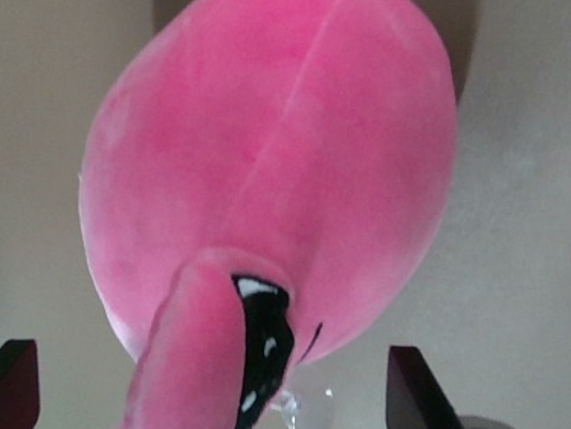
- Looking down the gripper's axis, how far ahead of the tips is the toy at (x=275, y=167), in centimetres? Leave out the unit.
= 1.7
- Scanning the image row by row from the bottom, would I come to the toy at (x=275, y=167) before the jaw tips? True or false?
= False.
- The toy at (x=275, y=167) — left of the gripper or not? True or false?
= False.
